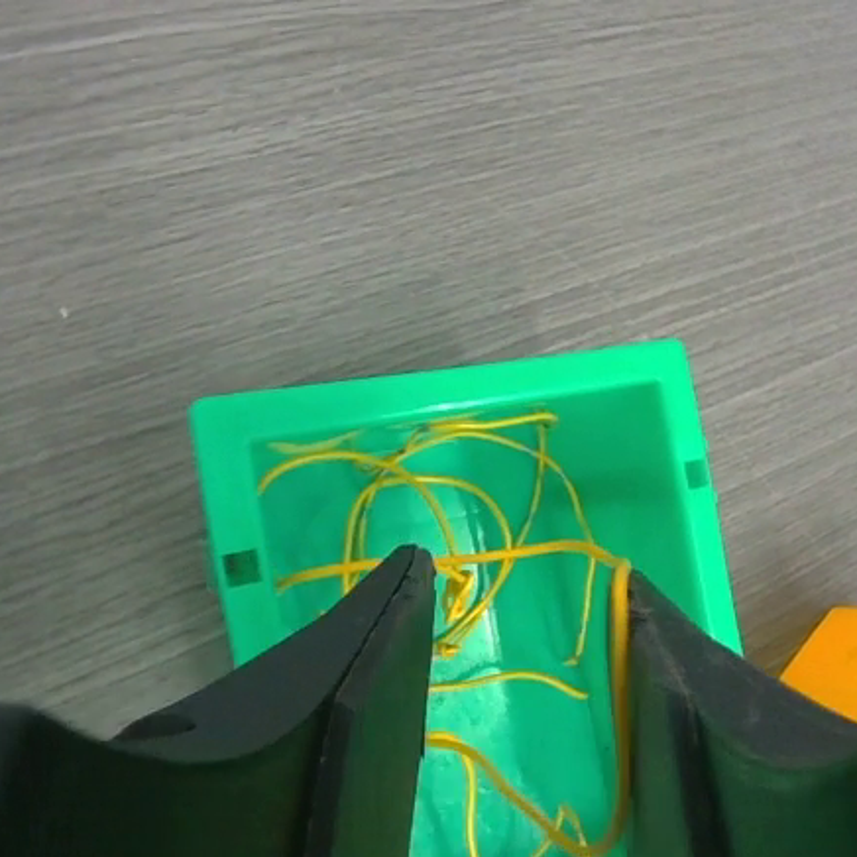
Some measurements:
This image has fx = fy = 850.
(1) how far left-right is the green bin at (437, 388) relative to the hand
Report lengths in centimetres.
Solution: 2 to the left
(2) fingertips to the green bin at (437, 388), forward component along the gripper's axis only? Report lengths in centimetres. Digits only.
Solution: 6
